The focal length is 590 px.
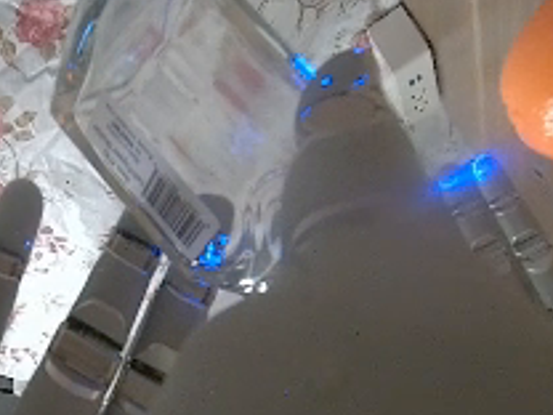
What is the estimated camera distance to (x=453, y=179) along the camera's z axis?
435 millimetres

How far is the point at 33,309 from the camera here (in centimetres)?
86.1

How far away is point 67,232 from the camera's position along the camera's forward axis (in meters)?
0.75

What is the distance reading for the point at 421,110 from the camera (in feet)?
3.09

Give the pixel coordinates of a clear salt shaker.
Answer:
(182, 75)

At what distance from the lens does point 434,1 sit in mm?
715

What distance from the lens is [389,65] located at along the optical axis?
84.9cm

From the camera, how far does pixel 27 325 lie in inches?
35.13
